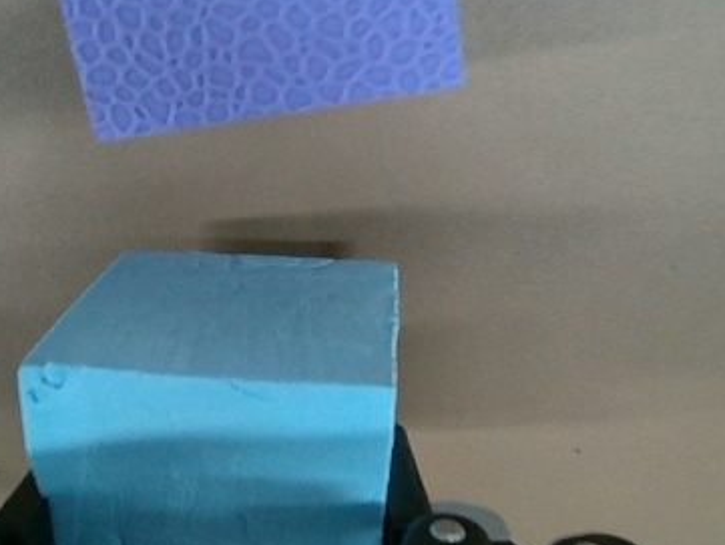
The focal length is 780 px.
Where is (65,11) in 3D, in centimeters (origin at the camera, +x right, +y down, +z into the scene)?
(-6.7, -5.9, 16.6)

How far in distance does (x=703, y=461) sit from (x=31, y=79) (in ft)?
0.642

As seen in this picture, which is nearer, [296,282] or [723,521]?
[296,282]

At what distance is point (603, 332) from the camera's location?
7.91 inches

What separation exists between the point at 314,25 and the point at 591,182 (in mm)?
74

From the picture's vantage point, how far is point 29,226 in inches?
7.34

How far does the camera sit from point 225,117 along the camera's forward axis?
177 mm

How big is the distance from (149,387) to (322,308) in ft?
0.125

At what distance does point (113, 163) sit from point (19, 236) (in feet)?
0.105

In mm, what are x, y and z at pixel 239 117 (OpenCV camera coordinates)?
(-29, -36, 177)

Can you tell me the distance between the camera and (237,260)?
0.170m

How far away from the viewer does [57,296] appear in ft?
0.638

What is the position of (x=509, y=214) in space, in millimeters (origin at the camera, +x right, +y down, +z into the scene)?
(34, -14, 188)

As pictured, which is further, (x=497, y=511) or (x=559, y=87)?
(x=497, y=511)

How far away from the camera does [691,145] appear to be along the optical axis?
0.182 metres

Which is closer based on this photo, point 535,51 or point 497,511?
point 535,51

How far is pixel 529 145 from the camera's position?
0.181 meters

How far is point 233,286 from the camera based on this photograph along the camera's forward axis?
0.513 feet

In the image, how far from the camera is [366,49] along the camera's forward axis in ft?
0.563

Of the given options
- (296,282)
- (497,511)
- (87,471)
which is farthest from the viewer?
(497,511)

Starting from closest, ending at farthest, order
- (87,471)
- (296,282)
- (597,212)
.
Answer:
(87,471)
(296,282)
(597,212)

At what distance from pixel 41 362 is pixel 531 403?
12.9 cm

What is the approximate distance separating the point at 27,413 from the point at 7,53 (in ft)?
0.293
